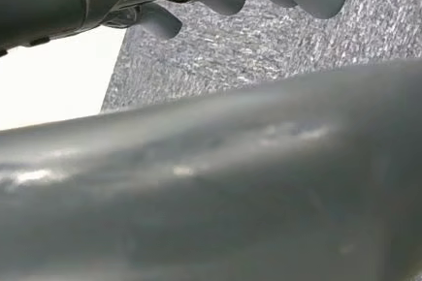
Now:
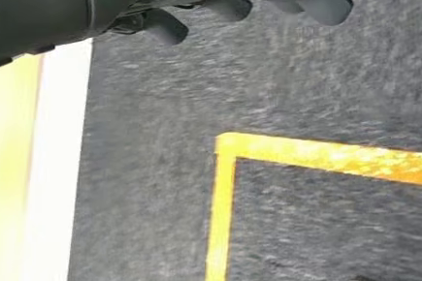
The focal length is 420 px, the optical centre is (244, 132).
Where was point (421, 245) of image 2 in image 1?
out of view
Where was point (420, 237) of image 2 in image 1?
out of view
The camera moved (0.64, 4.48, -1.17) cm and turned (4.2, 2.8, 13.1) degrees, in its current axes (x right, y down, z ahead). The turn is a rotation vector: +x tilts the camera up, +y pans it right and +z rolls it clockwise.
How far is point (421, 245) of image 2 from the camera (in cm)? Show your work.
In image 1: out of view, so can't triangulate
Depth ≈ 51.5 cm
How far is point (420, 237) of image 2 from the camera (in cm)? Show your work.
In image 1: out of view, so can't triangulate
Depth ≈ 51.6 cm
